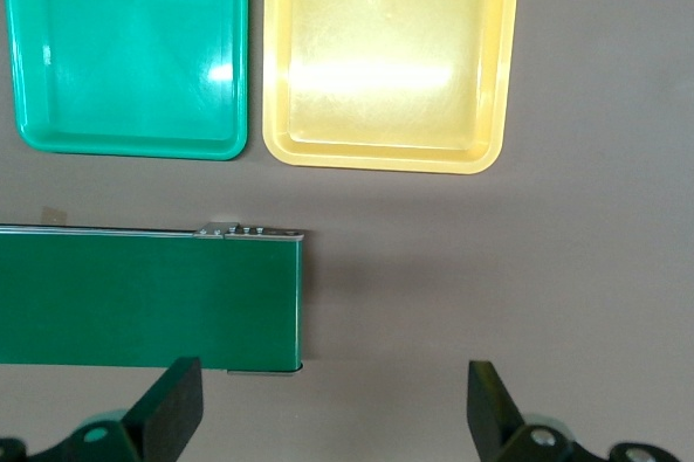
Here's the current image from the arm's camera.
Along the gripper's pointing direction, would the yellow tray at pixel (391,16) lie beyond a 53 cm advance? (Y/N) N
Estimate the left/right move needed to align the gripper with the yellow tray. 3.9 cm to the right
